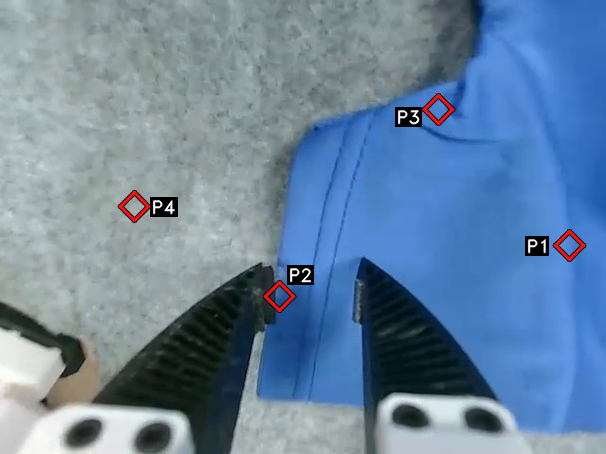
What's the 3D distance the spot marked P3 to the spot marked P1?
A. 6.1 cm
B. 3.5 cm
A

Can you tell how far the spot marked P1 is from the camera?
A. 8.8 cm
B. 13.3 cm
B

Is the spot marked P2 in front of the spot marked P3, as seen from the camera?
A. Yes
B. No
B

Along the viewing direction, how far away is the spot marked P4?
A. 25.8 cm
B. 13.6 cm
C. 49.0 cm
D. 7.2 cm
B

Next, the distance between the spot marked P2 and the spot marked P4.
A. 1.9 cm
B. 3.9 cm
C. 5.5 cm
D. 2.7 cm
C

